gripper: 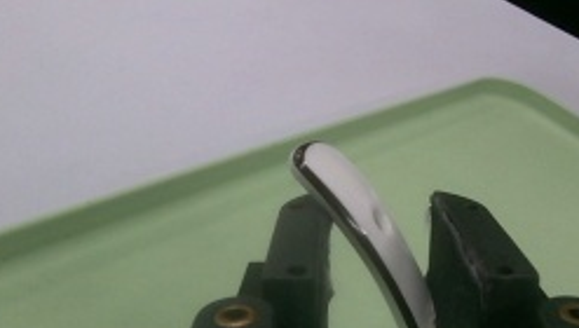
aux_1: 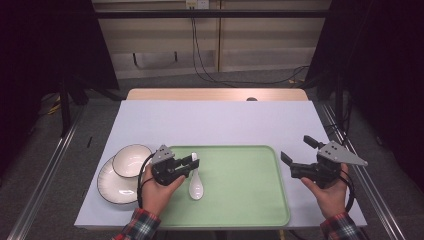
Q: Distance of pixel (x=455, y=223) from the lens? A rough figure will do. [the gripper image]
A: around 9 centimeters
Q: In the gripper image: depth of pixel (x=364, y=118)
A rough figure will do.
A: around 26 centimeters
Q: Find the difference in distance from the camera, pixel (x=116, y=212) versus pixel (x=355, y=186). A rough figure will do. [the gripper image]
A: around 9 centimeters
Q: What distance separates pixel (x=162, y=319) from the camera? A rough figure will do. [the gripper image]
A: around 16 centimeters
